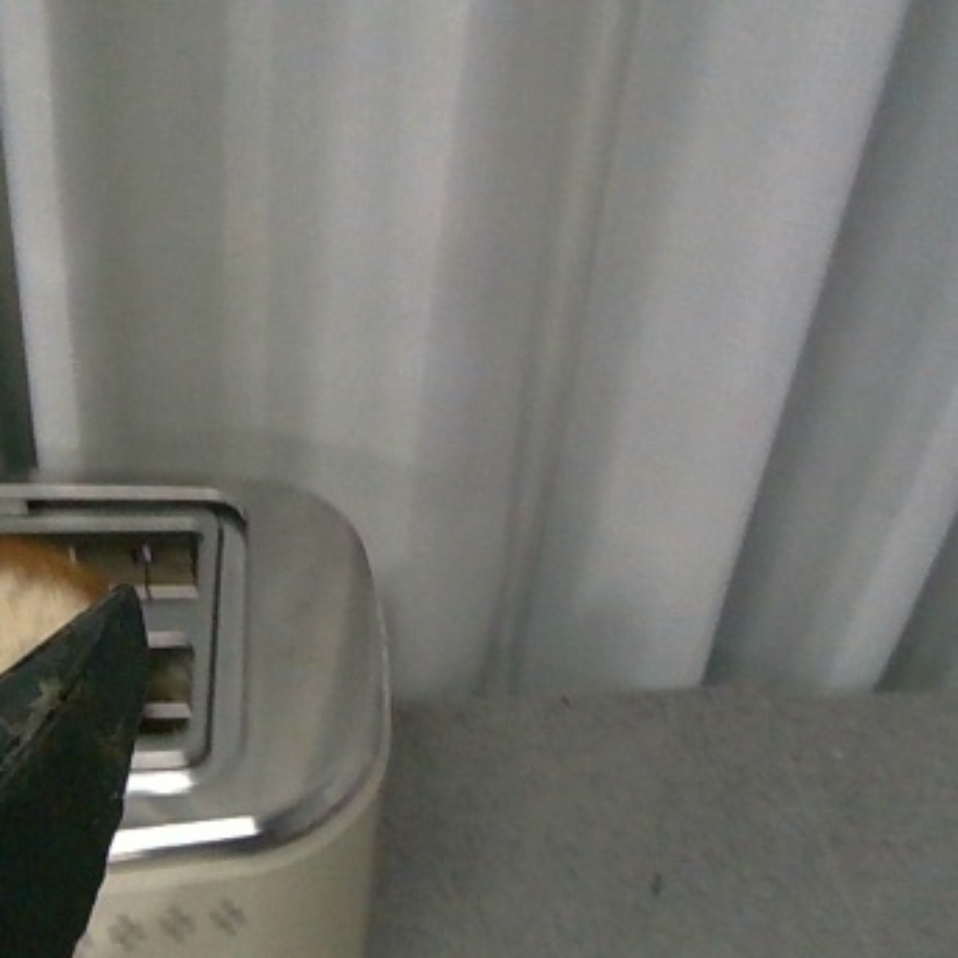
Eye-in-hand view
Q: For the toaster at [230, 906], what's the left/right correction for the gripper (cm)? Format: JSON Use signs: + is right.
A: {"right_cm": -8.1}
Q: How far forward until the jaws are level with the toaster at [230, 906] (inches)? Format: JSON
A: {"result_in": 4.6}
